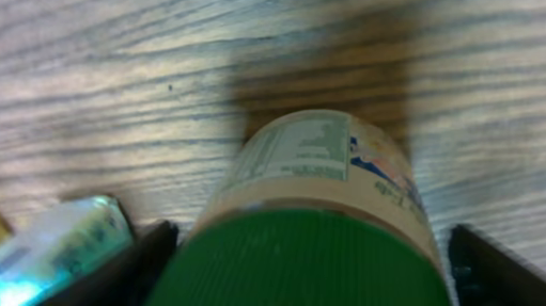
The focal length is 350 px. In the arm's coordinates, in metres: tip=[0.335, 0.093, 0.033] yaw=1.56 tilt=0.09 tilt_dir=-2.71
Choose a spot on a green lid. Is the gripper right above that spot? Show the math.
Green lid: pixel (279, 257)
Going straight down, the gripper lands at: (327, 167)
Error right in the picture ≈ -0.005 m
Error up in the picture ≈ 0.022 m (measured in the arm's xy plane; from this camera angle, the point appears below the landing spot)
Picture right, in the arm's axes = (cos(yaw), sin(yaw)) = (cos(1.56), sin(1.56)) = (0.011, 1.000)
Picture up, in the arm's axes = (-sin(yaw), cos(yaw)) = (-1.000, 0.011)
Move = error right · picture right + error up · picture up = -0.005 · (0.011, 1.000) + 0.022 · (-1.000, 0.011) = (-0.022, -0.005) m
Goal = tip + move = (0.335, 0.093) + (-0.022, -0.005) = (0.313, 0.088) m
Length of the move = √((-0.022)² + (-0.005)²) = 0.023 m
Lined up (within 0.02 m)? 0.023 ≥ 0.02, so no
